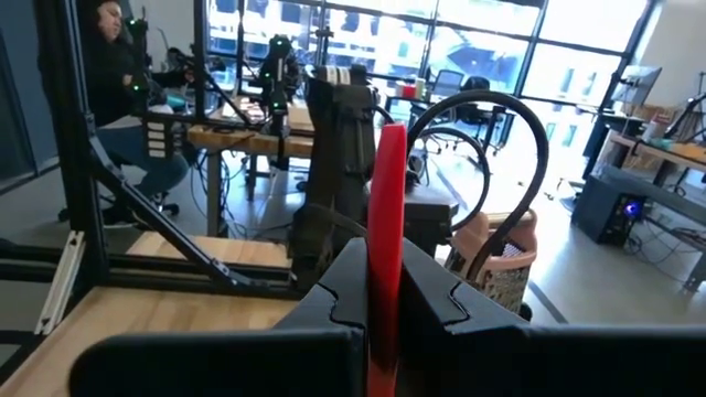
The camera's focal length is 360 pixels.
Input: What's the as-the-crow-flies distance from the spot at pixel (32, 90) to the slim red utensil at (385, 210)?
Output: 368.0 centimetres.
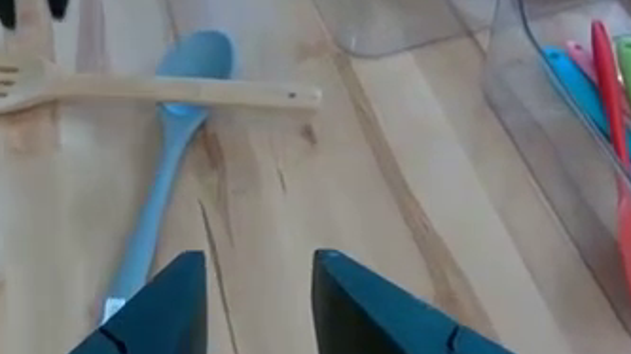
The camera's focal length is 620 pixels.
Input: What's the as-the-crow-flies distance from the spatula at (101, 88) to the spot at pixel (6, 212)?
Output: 11.0 centimetres.
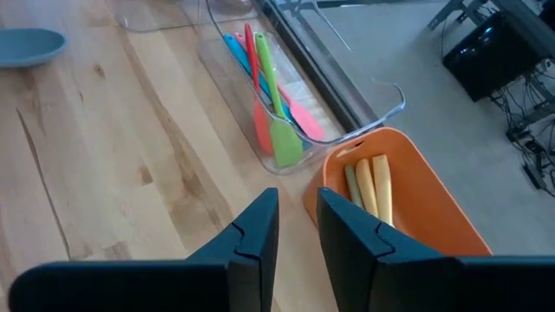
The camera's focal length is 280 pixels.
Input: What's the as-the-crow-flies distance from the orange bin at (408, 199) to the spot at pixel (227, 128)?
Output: 24.9 centimetres.
